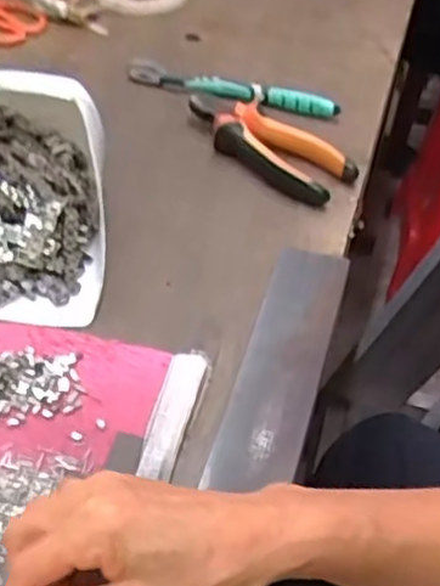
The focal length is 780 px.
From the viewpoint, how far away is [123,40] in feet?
2.505

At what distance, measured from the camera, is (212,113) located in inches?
25.54

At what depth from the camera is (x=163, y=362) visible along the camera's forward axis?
1.539 feet

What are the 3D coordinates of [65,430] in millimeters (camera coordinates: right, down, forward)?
(-88, 79, 433)

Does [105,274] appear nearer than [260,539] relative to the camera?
No

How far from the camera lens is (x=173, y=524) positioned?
12.29 inches

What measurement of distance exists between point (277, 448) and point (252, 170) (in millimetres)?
257

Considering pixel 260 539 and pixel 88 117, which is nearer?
pixel 260 539

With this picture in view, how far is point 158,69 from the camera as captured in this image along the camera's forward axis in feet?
2.310

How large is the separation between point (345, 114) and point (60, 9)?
0.979 feet

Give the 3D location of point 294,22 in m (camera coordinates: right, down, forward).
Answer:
(0.069, -0.251, 0.781)

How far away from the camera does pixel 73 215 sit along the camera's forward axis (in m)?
0.533

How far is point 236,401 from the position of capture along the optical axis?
46.3 cm

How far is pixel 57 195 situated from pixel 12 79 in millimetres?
81

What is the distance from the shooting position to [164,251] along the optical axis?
0.558m

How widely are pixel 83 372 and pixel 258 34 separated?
437mm

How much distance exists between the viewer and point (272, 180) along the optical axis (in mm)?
610

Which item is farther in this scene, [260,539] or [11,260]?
[11,260]

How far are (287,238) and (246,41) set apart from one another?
27.2 cm

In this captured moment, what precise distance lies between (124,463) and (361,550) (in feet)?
0.479

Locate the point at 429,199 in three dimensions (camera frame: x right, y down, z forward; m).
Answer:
(0.408, -0.175, 1.582)
